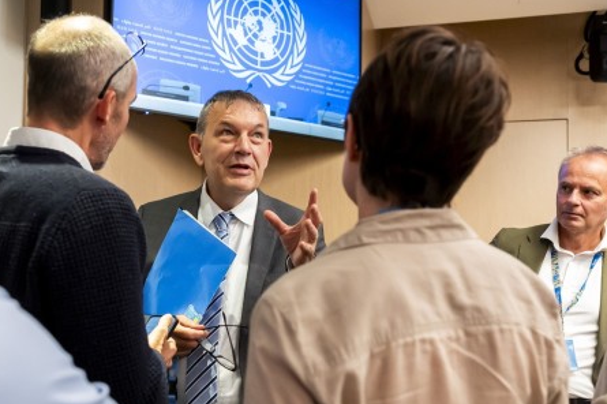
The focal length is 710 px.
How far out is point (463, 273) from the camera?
101cm

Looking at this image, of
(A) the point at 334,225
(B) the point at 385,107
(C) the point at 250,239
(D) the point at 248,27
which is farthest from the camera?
(A) the point at 334,225

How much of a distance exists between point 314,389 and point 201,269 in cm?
88

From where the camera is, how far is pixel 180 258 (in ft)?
5.72

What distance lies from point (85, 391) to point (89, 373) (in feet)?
1.80

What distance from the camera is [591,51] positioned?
4.88 meters

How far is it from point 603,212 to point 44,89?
234 centimetres

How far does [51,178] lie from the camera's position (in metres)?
1.22

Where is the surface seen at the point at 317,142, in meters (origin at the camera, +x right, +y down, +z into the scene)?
(0.08, -0.36, 4.29)

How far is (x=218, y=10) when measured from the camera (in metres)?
3.46

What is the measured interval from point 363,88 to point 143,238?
50cm

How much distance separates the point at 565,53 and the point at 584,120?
52 cm

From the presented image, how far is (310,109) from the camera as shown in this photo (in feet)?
12.7

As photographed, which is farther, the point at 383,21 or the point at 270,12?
the point at 383,21

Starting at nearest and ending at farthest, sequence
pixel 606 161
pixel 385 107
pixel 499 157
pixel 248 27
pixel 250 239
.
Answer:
pixel 385 107
pixel 250 239
pixel 606 161
pixel 248 27
pixel 499 157

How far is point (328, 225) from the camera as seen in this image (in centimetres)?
449

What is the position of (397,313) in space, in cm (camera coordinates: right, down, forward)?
(13, 15, 95)

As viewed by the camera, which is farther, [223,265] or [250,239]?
[250,239]

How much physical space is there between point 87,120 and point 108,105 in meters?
0.05

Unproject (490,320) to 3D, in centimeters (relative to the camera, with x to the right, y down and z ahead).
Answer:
(26, 17, 100)

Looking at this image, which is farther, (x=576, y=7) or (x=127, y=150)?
(x=576, y=7)

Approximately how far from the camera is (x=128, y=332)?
119cm

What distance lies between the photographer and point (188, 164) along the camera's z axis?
12.5 ft
